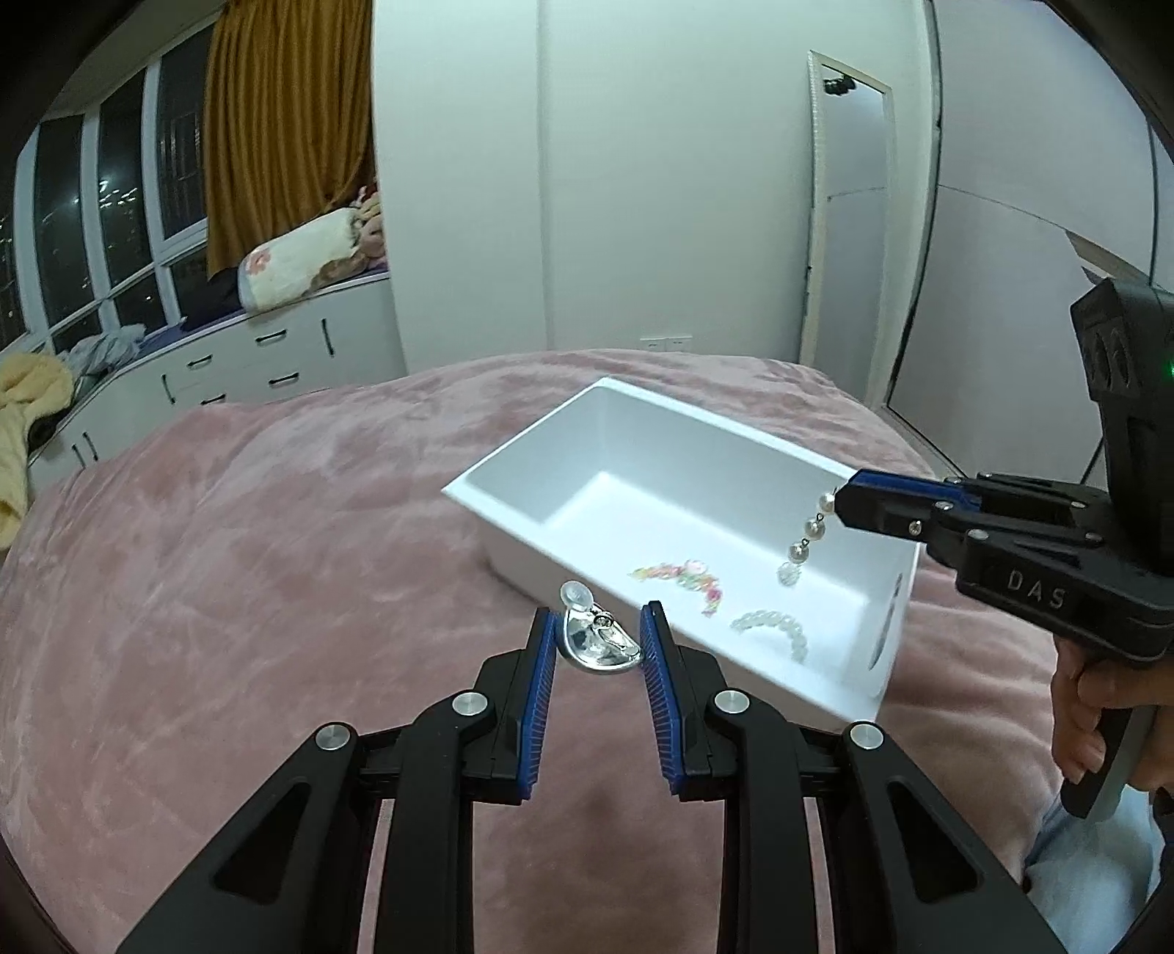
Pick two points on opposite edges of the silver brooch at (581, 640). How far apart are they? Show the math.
True span ~ 1.7 cm
Opposite edges: (564, 656), (611, 614)
Span in the image = sqrt((611 - 564)**2 + (656 - 614)**2) = 63 px
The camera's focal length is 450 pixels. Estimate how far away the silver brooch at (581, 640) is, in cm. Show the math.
Depth = focal length * true span / span in the image = 450 * 1.7 / 63 = 12.1 cm
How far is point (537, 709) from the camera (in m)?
0.083
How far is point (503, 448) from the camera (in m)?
0.319
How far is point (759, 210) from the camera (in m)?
1.037
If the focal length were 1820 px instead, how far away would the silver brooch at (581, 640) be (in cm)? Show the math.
Depth = focal length * true span / span in the image = 1820 * 1.7 / 63 = 49.1 cm
